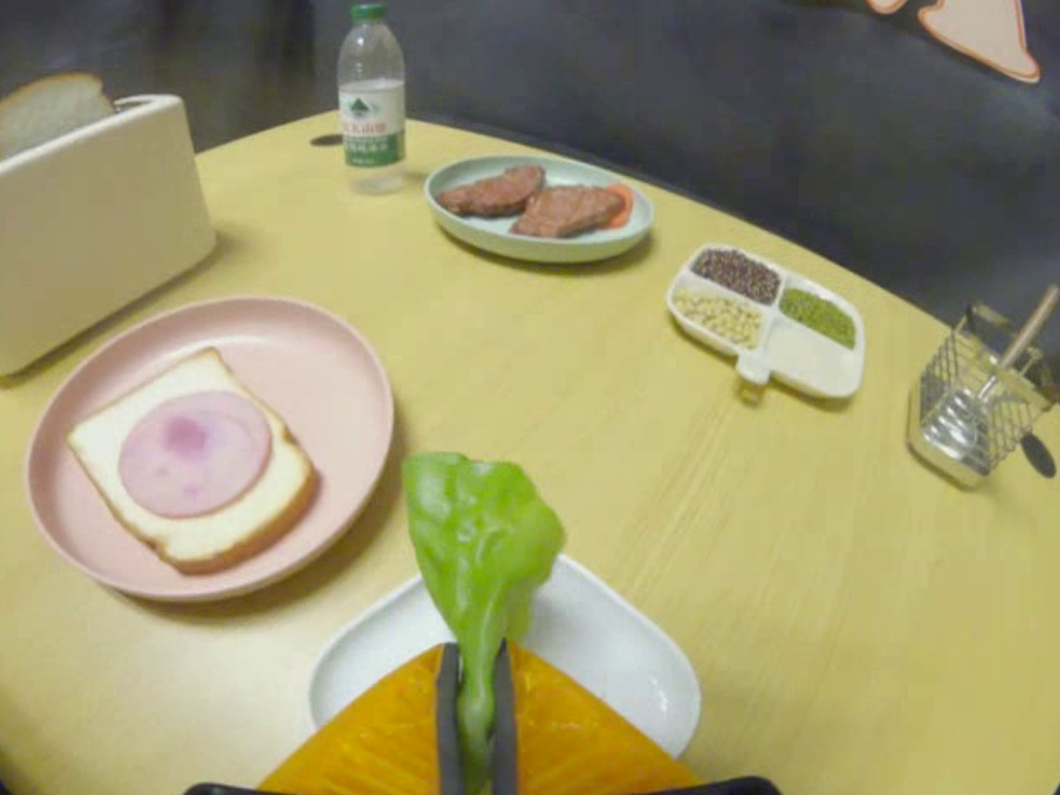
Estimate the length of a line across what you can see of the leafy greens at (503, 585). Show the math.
True size ≈ 3.3 cm
Opposite edges: (434, 605), (551, 572)
Size in the image = √((551 - 434)² + (605 - 572)²) = 122 px
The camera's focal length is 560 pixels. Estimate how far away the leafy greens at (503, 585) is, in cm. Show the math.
Distance from the camera = focal length × true size / size in the image = 560 × 3.3 / 122 = 15.1 cm
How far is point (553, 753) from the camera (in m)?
0.090
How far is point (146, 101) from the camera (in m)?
0.291
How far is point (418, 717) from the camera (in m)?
0.106
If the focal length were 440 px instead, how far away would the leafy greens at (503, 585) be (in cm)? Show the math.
Distance from the camera = focal length × true size / size in the image = 440 × 3.3 / 122 = 11.9 cm
